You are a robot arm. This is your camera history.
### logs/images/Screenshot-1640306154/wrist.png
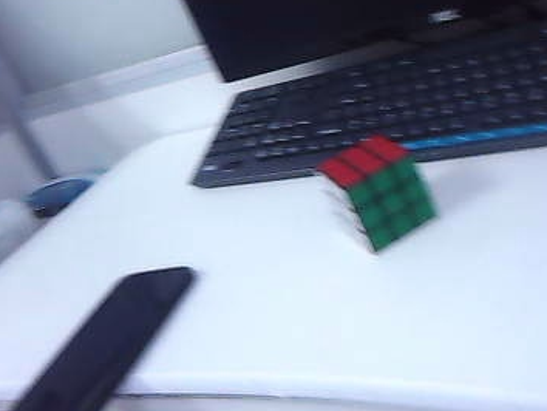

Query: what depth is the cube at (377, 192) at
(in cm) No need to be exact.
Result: approx. 49cm
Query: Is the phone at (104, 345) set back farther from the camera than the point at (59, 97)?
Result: nope
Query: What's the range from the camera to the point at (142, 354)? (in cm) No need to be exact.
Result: approx. 52cm
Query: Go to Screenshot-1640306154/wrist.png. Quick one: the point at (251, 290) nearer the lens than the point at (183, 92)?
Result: yep
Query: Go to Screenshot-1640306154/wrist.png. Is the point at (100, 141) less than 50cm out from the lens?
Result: nope
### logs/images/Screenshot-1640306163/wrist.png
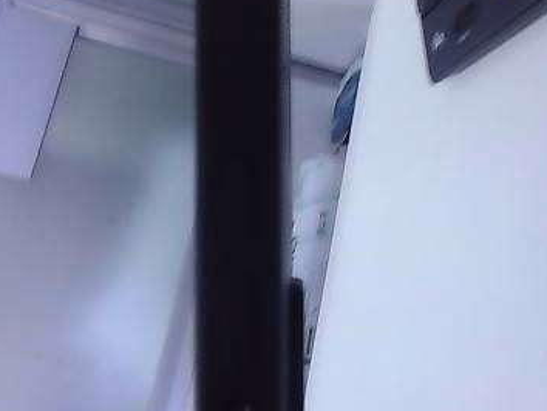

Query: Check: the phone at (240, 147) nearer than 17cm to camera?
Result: yep
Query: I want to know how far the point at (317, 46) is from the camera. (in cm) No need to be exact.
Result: approx. 77cm
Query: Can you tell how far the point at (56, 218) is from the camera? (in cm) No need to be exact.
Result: approx. 76cm
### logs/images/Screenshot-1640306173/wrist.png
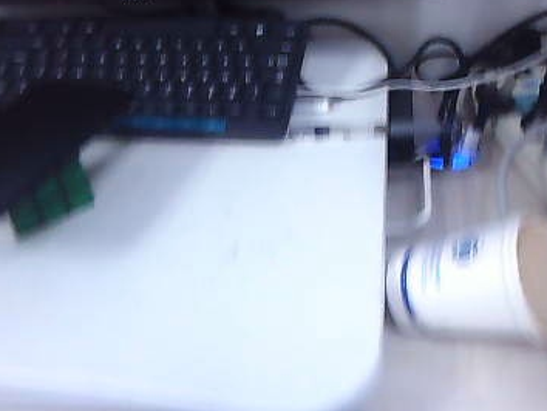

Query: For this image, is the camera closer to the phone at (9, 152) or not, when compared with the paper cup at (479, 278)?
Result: nope
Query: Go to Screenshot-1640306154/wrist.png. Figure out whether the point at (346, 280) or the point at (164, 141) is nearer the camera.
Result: the point at (346, 280)
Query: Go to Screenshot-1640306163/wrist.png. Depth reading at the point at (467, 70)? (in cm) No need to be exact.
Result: approx. 37cm
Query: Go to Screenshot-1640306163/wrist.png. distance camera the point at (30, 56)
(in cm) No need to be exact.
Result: approx. 75cm
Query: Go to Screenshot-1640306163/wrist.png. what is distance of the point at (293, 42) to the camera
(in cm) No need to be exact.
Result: approx. 77cm
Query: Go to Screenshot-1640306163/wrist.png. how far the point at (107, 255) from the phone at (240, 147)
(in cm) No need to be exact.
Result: approx. 71cm
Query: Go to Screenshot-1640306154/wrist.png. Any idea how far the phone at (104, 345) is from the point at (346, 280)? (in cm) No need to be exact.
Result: approx. 19cm
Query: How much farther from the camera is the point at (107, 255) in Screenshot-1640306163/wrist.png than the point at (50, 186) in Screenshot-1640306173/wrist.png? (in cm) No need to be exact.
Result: 26cm
